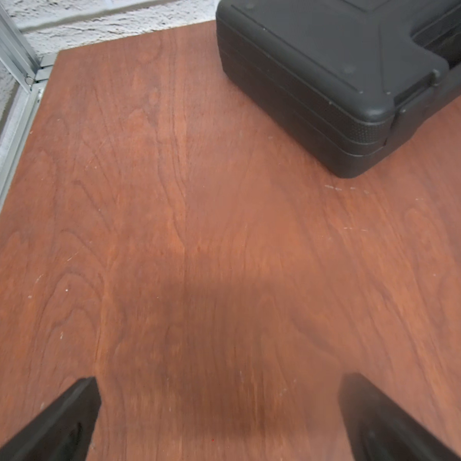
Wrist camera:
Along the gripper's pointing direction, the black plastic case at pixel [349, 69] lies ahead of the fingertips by 13.7 cm.
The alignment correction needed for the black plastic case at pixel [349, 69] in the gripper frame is 8.3 cm to the right and 10.1 cm up.
